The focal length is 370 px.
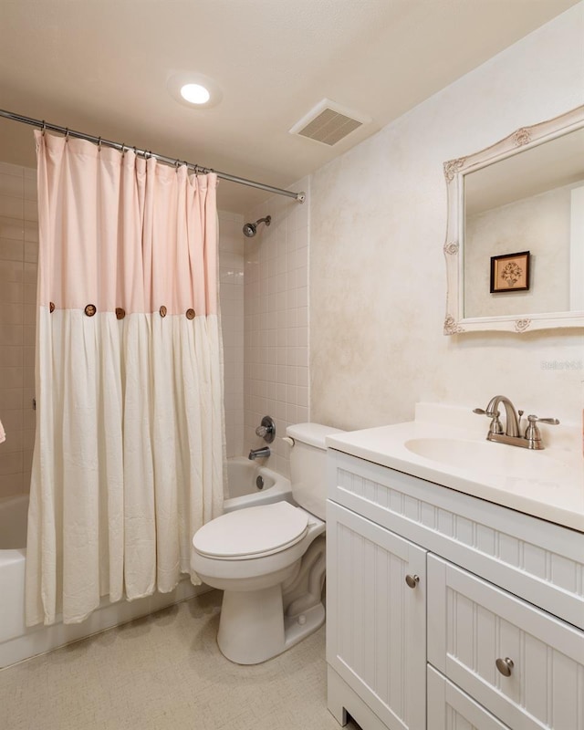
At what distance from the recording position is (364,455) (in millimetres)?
1086

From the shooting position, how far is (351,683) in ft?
3.76

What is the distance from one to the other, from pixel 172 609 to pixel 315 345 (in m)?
1.47

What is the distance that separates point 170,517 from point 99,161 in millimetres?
1538

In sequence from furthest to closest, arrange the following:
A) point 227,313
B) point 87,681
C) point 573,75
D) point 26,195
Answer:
point 227,313
point 26,195
point 87,681
point 573,75

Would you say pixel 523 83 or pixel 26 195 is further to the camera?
pixel 26 195

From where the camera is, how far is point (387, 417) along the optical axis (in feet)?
5.44

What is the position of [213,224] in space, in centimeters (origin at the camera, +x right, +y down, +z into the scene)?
(-38, -68, 181)

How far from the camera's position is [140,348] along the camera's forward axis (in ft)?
5.24

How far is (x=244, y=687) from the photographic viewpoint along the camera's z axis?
1340mm

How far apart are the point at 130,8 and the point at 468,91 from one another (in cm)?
112

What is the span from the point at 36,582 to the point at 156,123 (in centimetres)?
193

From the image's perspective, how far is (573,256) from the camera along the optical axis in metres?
1.08

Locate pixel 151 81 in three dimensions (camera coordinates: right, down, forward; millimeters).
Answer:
(-509, -1030, 1359)

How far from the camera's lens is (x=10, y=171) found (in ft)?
6.59

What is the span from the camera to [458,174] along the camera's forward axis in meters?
1.35

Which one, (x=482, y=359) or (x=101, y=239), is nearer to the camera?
(x=482, y=359)

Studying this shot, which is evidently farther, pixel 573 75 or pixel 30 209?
pixel 30 209

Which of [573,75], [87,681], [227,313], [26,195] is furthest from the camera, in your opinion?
[227,313]

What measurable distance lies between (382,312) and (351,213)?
54 centimetres

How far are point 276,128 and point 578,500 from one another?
1734 mm

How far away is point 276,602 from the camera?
1522 mm

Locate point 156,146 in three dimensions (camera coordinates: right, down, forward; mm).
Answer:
(-664, -1070, 1832)
